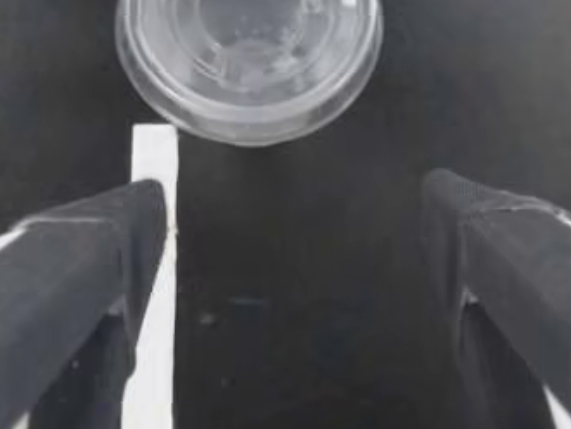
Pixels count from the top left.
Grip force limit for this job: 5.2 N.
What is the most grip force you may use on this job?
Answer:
5.2 N
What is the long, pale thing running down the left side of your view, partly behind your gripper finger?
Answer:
It is a narrow white strip lying on the dark surface.
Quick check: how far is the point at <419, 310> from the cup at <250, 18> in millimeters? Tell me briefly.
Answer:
Close to 65 mm.
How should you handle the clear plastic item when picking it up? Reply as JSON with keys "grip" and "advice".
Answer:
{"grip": "gentle", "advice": "Close slowly on opposite sides of the rim and stop at light contact so the thin plastic doesn't bend or crack."}
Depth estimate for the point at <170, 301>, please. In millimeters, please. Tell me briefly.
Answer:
About 203 mm.
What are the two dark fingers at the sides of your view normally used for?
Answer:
They are used to grip and hold objects by closing on them from both sides.
